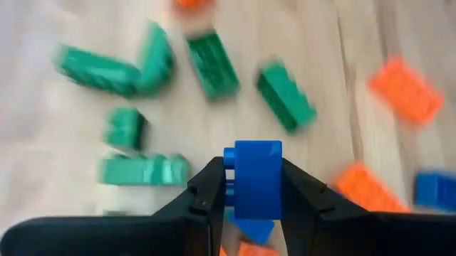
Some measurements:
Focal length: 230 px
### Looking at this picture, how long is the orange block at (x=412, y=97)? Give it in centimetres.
About 6.9 centimetres, I think.

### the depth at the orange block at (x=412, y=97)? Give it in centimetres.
22.9 centimetres, roughly.

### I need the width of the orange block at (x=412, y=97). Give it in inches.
Probably around 1.6 inches.

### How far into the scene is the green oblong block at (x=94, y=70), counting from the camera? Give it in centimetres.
The depth is 19.9 centimetres.

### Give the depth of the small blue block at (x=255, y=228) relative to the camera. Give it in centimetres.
Roughly 17.7 centimetres from the viewpoint.

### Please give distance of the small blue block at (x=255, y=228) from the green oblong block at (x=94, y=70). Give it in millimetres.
roughly 189 millimetres

